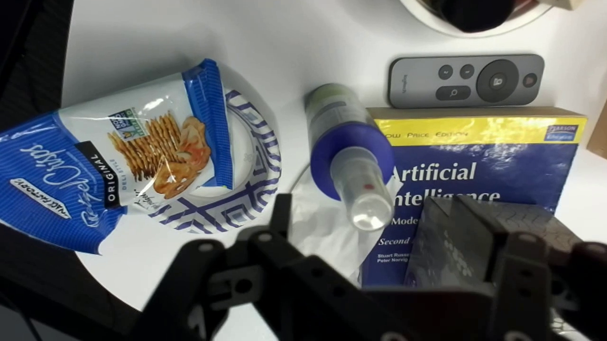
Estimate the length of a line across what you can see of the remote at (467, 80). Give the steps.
True span ≈ 14.0 cm
Endpoints: (388, 83), (541, 79)
Apparent span = √((541 - 388)² + (83 - 79)²) = 153 px
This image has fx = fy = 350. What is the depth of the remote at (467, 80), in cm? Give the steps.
Depth = focal length · true span / apparent span = 350 · 14.0 / 153 = 32.0 cm
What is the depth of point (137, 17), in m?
0.294
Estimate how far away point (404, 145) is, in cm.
30.0
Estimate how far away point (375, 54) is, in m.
0.308
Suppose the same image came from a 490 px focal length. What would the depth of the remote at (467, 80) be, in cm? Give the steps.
Depth = focal length · true span / apparent span = 490 · 14.0 / 153 = 44.8 cm
